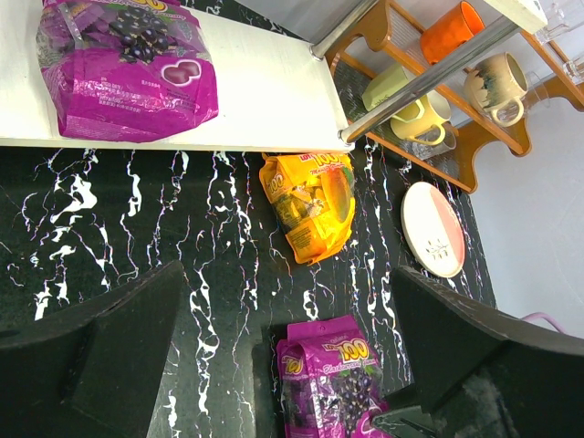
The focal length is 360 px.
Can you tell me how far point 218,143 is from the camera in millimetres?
418

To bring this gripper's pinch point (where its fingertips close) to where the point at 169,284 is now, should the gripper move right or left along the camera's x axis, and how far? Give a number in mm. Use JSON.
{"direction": "left", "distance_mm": 44}

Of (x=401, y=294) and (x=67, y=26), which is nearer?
(x=401, y=294)

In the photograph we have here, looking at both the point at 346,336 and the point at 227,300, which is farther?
the point at 346,336

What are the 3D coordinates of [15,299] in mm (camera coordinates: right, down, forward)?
(-248, 69, 314)

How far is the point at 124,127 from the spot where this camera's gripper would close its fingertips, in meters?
0.245

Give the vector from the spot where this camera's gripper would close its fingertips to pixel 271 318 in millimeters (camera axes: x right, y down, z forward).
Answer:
(-26, 105, 313)

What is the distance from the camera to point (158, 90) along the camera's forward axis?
0.311 m

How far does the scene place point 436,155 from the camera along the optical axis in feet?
2.782

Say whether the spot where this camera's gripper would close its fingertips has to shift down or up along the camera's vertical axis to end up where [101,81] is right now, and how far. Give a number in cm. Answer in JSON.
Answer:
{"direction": "up", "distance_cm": 13.2}

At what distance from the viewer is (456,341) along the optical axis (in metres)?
0.092

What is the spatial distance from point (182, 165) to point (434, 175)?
0.620 m

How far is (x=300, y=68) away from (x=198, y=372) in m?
0.454

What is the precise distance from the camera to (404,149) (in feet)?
2.512

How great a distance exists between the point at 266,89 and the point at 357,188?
0.827 ft

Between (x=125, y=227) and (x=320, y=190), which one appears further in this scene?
(x=320, y=190)

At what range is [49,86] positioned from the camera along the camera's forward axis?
0.290 m

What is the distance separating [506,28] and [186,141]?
1.175 ft

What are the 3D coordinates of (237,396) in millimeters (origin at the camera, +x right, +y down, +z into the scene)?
(-64, 199, 405)

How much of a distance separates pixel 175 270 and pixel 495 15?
0.765 meters

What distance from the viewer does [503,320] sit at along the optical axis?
0.087 m

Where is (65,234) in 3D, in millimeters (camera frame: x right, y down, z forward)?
(-228, 12, 352)

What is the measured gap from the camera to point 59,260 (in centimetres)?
34.3

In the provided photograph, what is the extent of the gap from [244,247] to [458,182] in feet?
2.044

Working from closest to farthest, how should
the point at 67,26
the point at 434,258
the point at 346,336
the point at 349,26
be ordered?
the point at 67,26 < the point at 346,336 < the point at 349,26 < the point at 434,258

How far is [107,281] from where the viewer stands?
36.2cm

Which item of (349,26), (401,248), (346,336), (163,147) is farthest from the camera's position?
(401,248)
